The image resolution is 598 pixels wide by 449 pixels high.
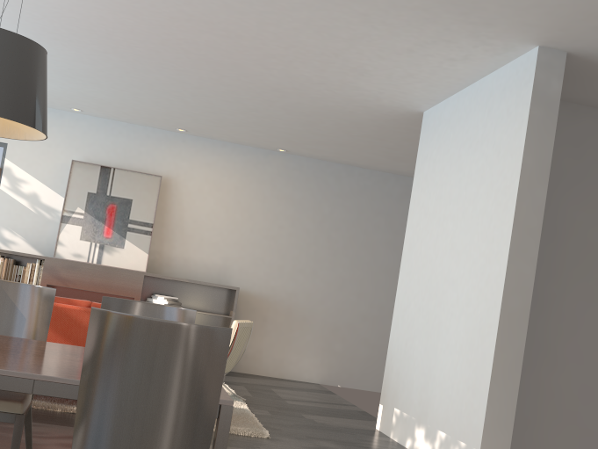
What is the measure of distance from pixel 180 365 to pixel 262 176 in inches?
339

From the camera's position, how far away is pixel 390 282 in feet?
37.0

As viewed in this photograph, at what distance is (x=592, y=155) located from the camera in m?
6.82

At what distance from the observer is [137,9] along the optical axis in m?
6.12

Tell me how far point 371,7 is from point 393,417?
145 inches

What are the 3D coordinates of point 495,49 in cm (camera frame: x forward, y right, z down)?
(584, 144, -128)

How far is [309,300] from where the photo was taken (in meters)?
11.0

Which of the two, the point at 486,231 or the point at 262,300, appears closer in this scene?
the point at 486,231

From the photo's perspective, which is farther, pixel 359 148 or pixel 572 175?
pixel 359 148

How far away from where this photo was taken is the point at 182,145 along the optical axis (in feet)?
35.4

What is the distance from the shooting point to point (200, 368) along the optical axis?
2509 millimetres

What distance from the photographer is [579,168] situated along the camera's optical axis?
6793 millimetres

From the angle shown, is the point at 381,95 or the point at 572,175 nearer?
the point at 572,175

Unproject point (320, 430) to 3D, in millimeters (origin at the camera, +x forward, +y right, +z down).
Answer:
(6813, 186, 1824)

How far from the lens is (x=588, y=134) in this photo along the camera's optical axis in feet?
22.4

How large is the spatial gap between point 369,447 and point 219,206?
523 cm

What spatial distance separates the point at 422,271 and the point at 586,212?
4.83ft

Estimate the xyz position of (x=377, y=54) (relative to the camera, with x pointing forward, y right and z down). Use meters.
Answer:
(6.32, 0.62, -1.36)

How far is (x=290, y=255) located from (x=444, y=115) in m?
4.30

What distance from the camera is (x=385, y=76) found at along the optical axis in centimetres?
685

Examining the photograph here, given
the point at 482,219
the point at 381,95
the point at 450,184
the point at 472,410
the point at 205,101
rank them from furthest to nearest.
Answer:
1. the point at 205,101
2. the point at 381,95
3. the point at 450,184
4. the point at 482,219
5. the point at 472,410

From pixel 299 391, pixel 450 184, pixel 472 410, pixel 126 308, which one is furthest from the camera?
pixel 299 391

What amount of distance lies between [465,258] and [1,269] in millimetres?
6076
